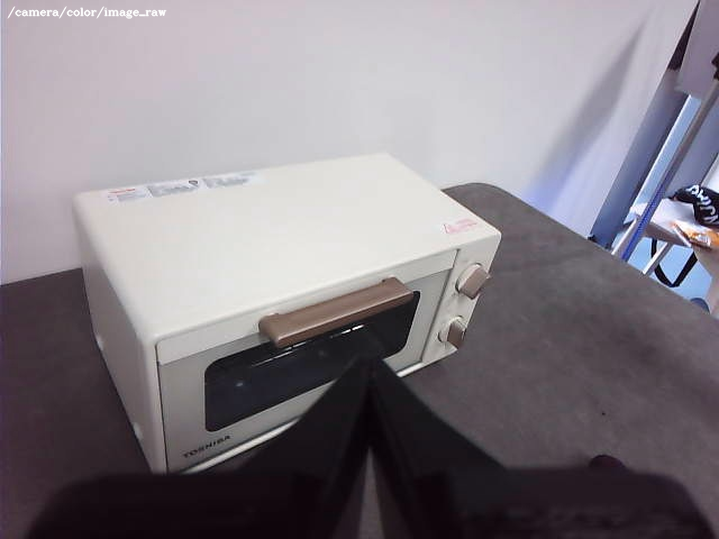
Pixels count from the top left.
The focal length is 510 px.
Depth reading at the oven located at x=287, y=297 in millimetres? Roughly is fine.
Around 390 mm
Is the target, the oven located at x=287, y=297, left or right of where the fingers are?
Left
